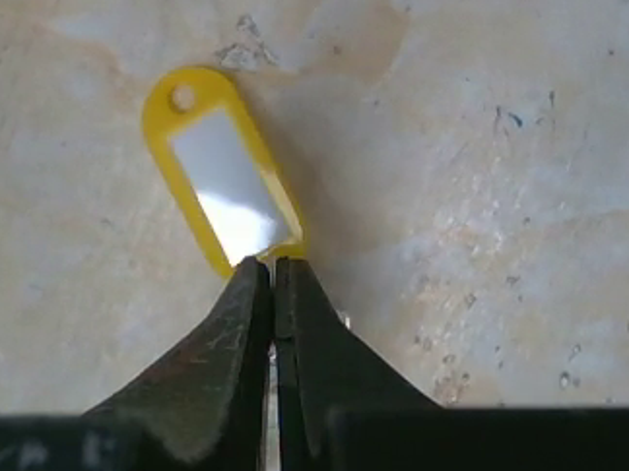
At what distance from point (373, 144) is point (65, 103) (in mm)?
66

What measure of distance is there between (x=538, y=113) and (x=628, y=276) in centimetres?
4.2

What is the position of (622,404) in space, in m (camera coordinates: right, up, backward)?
(0.069, -0.038, -0.176)

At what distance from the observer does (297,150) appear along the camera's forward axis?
6.32 inches

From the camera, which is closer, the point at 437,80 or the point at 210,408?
the point at 210,408

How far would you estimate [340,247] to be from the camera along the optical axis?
0.166 meters

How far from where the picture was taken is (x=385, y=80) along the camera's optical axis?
156mm

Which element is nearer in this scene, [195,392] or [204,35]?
[195,392]

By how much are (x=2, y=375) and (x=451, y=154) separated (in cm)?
11.2

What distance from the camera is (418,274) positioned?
16.8cm

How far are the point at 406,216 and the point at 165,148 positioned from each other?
53 mm

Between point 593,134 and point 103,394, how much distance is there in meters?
0.122

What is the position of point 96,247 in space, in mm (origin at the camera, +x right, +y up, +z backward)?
(-48, -2, -167)

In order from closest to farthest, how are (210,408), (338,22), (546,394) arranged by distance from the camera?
1. (210,408)
2. (338,22)
3. (546,394)

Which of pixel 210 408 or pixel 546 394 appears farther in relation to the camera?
pixel 546 394

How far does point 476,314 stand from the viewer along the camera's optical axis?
17.1cm

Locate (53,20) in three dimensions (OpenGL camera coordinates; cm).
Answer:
(-5.4, 4.5, -15.3)

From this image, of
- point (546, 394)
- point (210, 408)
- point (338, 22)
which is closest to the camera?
point (210, 408)

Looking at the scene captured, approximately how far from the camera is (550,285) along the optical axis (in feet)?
0.554

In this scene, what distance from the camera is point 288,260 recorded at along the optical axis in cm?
14.1

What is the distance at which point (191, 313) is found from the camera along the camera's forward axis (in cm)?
17.1

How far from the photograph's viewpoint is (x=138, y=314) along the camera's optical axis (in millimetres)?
171

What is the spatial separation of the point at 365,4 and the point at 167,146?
0.163 ft
